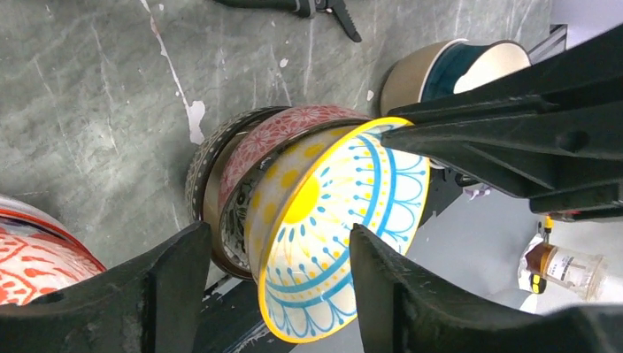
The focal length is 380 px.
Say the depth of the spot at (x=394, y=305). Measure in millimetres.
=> 82 mm.
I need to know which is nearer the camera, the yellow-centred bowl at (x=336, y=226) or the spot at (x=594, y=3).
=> The yellow-centred bowl at (x=336, y=226).
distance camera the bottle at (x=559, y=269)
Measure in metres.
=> 0.751 m.
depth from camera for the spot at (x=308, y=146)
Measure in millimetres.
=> 164 mm.
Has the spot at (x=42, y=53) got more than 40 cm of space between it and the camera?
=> No.
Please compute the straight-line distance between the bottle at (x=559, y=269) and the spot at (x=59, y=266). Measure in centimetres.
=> 84.6 cm.
